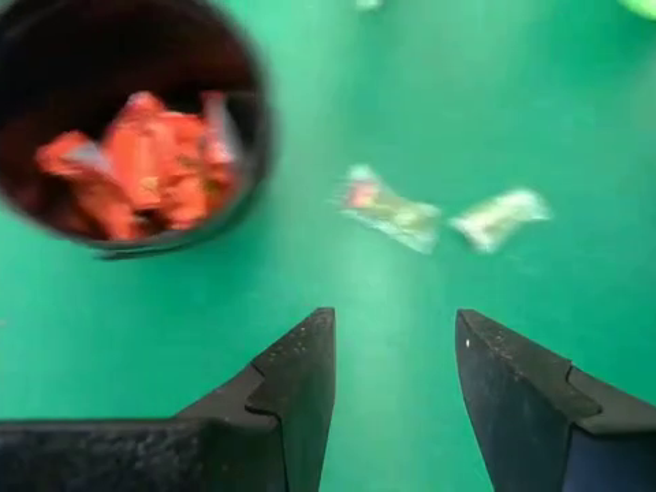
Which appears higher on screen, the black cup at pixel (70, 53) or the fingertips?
the black cup at pixel (70, 53)
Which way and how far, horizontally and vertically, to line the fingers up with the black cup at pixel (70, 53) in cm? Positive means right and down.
-17.8, -7.6
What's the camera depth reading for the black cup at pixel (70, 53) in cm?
25.4
